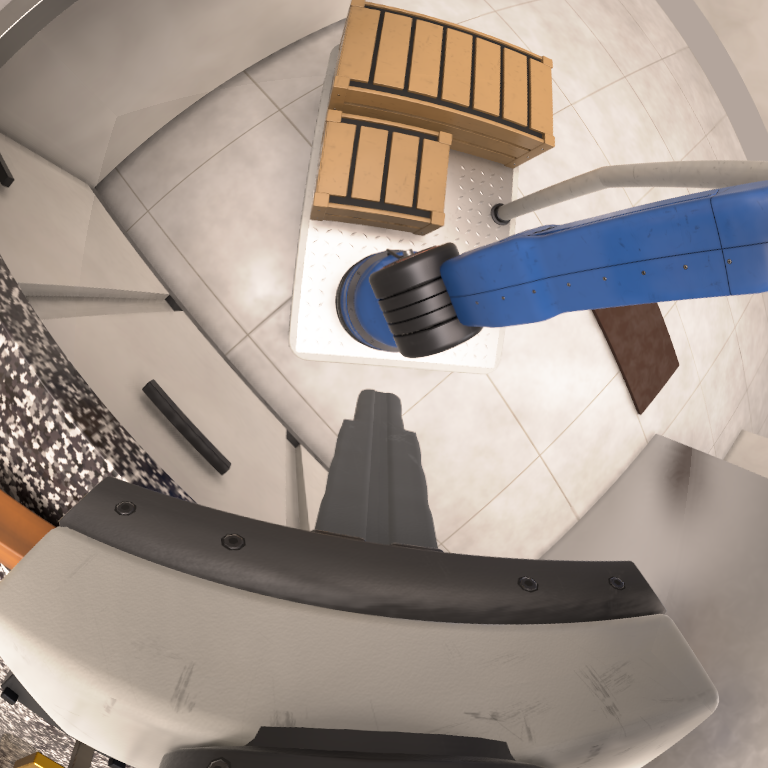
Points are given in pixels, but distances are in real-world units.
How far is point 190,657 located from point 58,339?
0.467 metres

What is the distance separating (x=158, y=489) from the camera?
241 mm

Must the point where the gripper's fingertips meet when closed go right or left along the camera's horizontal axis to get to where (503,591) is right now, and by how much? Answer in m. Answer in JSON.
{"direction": "right", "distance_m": 0.027}

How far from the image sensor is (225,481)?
51.7 cm

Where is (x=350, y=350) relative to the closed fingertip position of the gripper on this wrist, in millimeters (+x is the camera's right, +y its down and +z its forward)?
(-73, -92, 692)

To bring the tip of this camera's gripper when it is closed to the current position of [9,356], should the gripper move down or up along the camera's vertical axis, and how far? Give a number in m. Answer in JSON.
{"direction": "up", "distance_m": 0.033}

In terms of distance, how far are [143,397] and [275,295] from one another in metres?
0.685

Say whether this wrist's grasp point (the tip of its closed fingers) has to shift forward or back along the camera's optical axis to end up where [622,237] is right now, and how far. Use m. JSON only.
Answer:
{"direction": "forward", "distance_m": 0.079}

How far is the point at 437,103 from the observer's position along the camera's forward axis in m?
0.660

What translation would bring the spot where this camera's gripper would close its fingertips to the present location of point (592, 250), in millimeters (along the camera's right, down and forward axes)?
(197, -139, 109)

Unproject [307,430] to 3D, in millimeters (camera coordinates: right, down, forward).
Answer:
(-234, 142, 1186)

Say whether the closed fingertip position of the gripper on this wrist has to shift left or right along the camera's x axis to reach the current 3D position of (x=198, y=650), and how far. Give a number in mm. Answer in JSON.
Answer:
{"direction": "left", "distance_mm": 22}

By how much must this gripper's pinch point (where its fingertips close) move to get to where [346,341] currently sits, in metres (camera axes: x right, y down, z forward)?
(-0.081, -0.112, 0.686)

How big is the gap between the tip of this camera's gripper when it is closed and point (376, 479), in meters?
0.088

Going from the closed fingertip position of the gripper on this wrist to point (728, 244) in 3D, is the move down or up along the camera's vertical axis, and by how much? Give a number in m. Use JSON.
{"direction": "up", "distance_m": 0.124}

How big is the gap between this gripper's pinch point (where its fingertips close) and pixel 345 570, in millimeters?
143

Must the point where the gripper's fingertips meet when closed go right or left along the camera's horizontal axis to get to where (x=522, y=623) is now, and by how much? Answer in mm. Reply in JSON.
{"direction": "right", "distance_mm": 29}

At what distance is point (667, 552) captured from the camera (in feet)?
3.639

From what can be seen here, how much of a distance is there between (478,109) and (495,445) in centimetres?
106.2

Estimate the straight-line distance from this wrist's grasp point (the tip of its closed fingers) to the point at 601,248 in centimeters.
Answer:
26.5
